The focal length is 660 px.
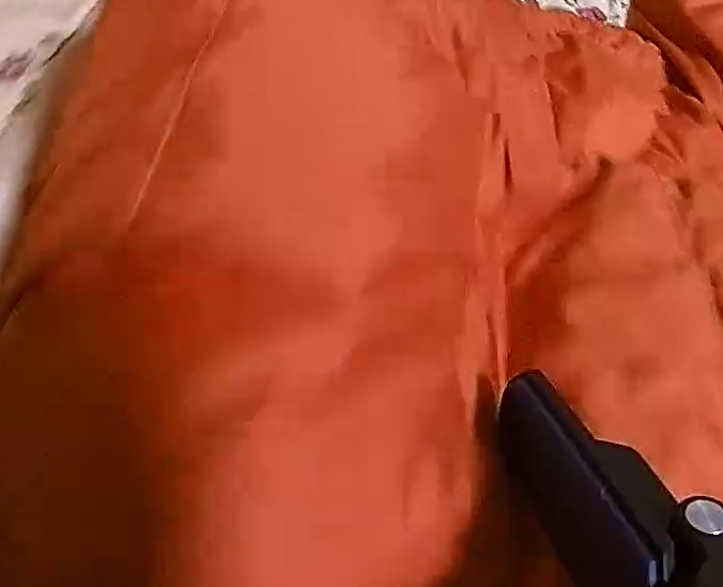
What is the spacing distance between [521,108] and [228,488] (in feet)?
0.432

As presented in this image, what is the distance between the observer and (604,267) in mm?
143

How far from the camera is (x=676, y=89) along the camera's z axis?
0.228 meters

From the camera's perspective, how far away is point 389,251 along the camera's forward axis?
11.5 cm

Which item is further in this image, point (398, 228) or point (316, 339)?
point (398, 228)

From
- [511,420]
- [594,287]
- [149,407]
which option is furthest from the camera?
[594,287]

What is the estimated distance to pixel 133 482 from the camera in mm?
79

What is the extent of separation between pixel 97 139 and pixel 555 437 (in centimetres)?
8.7

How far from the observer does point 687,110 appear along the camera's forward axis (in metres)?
0.218

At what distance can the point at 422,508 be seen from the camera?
0.096 metres

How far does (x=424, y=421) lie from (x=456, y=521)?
17 millimetres

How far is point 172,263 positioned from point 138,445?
0.027 metres

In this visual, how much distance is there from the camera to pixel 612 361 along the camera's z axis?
0.417 feet

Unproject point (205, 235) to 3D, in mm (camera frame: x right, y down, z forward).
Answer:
(-23, -8, 95)

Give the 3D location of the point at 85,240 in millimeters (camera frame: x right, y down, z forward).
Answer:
(-41, -7, 93)

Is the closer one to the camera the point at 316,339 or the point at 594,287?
the point at 316,339

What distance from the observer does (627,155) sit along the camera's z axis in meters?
0.182

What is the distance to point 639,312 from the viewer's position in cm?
13.7

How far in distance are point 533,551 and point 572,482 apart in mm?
17

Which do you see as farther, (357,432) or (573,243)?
(573,243)

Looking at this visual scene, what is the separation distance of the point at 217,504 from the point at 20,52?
0.145 m

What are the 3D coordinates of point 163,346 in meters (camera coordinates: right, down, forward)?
(-0.026, 0.007, 0.085)

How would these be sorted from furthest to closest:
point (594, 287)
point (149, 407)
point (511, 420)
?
point (594, 287), point (511, 420), point (149, 407)
